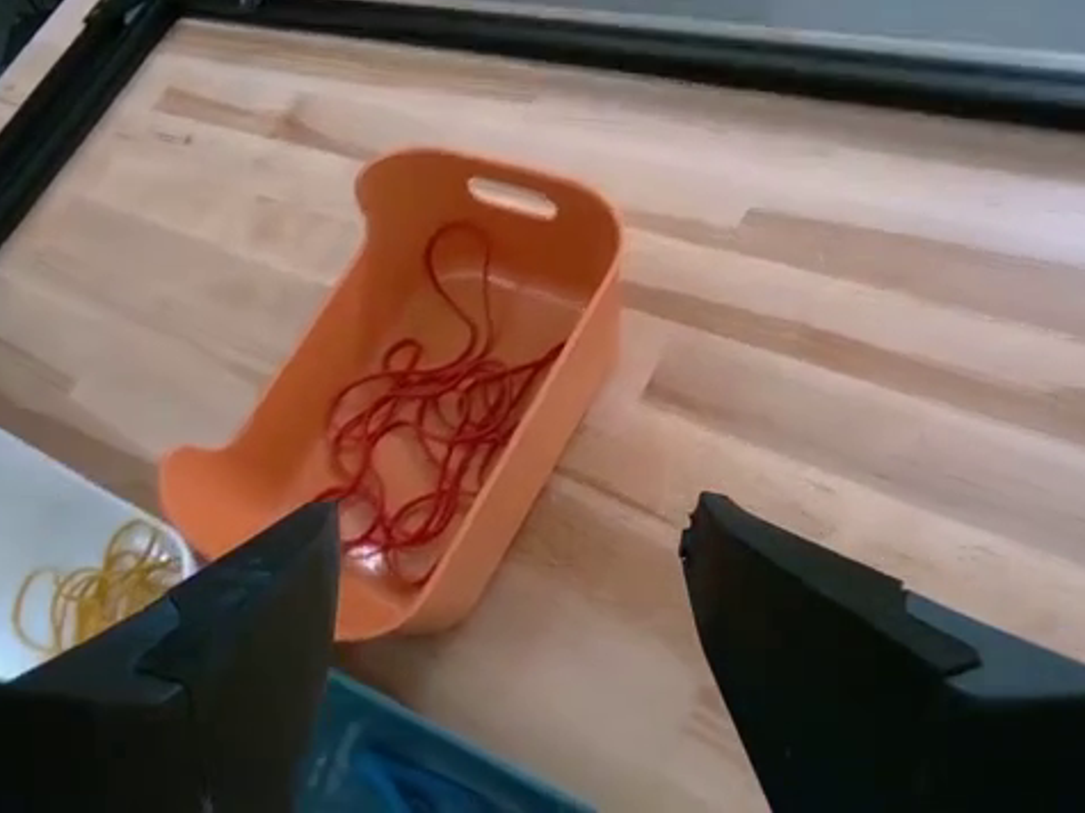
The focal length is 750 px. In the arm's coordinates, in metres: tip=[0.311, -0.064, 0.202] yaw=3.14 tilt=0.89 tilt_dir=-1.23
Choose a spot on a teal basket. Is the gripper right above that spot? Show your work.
Teal basket: pixel (394, 766)
Where the gripper would land: (695, 681)
Gap right in the picture ≈ -0.124 m
Gap up in the picture ≈ -0.030 m
Picture right, in the arm's axes = (cos(yaw), sin(yaw)) = (cos(3.14), sin(3.14)) = (-1.000, 0.002)
Picture up, in the arm's axes = (-sin(yaw), cos(yaw)) = (-0.002, -1.000)
Move = gap right × picture right + gap up × picture up = -0.124 × (-1.000, 0.002) + (-0.030) × (-0.002, -1.000) = (0.124, 0.030) m
Target = tip + move = (0.311, -0.064) + (0.124, 0.030) = (0.435, -0.034) m
Distance to move = √(0.124² + 0.030²) = 0.128 m
Lined up (within 0.02 m)? 0.128 ≥ 0.02, so no
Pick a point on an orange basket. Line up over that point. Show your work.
Orange basket: pixel (540, 220)
Where the gripper would land: (695, 681)
Gap right in the picture ≈ -0.034 m
Gap up in the picture ≈ 0.191 m
Picture right, in the arm's axes = (cos(yaw), sin(yaw)) = (cos(3.14), sin(3.14)) = (-1.000, 0.002)
Picture up, in the arm's axes = (-sin(yaw), cos(yaw)) = (-0.002, -1.000)
Move = gap right × picture right + gap up × picture up = -0.034 × (-1.000, 0.002) + 0.191 × (-0.002, -1.000) = (0.034, -0.191) m
Target = tip + move = (0.311, -0.064) + (0.034, -0.191) = (0.345, -0.255) m
Distance to move = √(0.034² + (-0.191)²) = 0.194 m
Lined up already (within 0.02 m)? 0.194 ≥ 0.02, so no
